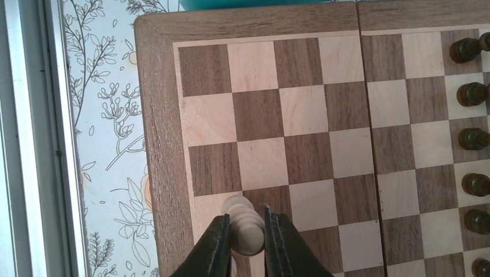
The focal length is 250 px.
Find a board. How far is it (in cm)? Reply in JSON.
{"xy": [256, 113], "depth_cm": 15.6}
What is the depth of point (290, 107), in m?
0.158
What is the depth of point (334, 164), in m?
0.161
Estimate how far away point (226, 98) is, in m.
0.154
